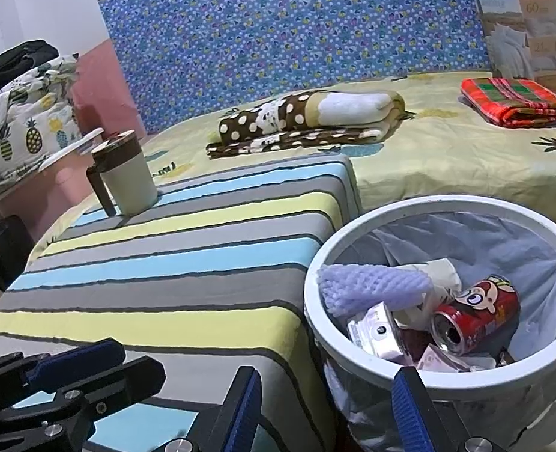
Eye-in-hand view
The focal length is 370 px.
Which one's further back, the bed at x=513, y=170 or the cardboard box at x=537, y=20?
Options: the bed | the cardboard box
the cardboard box
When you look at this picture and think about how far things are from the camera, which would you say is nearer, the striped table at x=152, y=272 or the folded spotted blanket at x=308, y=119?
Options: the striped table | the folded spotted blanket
the striped table
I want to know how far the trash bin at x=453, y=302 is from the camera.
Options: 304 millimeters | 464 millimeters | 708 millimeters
304 millimeters
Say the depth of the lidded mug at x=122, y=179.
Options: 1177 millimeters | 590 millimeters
590 millimeters
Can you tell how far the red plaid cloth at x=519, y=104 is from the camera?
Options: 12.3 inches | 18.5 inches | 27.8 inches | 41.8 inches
27.8 inches
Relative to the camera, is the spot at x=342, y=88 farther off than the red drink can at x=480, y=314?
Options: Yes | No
Yes
